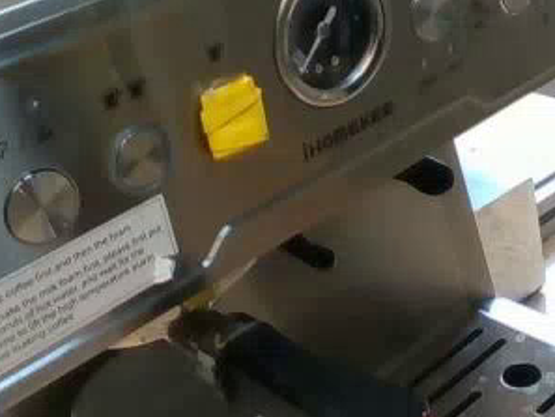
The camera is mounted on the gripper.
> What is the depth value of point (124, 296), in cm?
It's about 32 cm away.
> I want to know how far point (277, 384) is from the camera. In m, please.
It's about 0.33 m away.
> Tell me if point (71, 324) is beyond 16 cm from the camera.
Yes.
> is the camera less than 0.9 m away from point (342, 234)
Yes.
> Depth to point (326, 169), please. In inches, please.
Estimated at 14 in.
